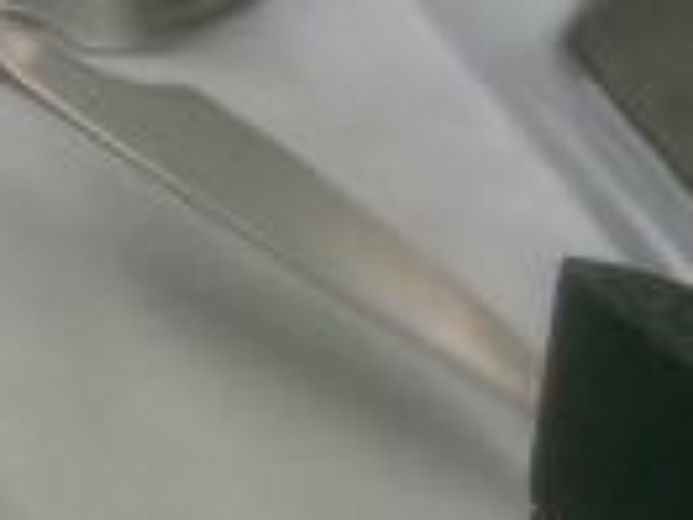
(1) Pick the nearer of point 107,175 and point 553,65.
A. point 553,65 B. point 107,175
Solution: B. point 107,175
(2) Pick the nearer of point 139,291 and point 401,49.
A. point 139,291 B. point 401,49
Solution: A. point 139,291
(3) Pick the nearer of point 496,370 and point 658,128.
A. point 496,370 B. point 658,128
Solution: A. point 496,370
